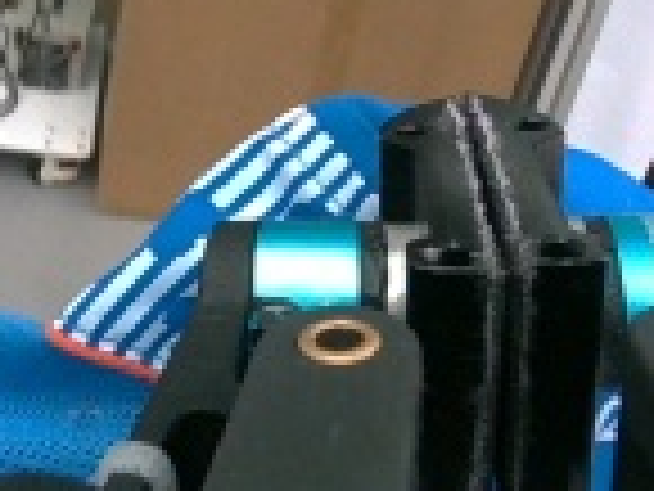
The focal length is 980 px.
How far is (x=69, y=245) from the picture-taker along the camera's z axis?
5.764 feet

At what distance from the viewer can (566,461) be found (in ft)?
0.307

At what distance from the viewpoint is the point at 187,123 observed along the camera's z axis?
1.793 m

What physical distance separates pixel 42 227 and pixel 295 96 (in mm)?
510

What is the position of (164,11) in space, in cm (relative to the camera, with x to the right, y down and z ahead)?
(-27.9, -40.7, 167.5)

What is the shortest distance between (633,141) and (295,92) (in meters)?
0.677

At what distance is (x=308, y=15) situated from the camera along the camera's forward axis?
1.709 meters

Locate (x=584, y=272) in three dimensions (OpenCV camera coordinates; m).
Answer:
(0.023, 0.002, 0.086)

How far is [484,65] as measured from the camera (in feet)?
5.958

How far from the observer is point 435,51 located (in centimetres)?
178.4

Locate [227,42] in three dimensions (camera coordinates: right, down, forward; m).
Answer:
(-0.174, -0.360, 1.718)

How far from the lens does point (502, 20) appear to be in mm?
1771

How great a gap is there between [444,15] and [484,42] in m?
0.100

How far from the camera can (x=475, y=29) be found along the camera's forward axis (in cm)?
177.2

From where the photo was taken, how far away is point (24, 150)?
184.5 cm
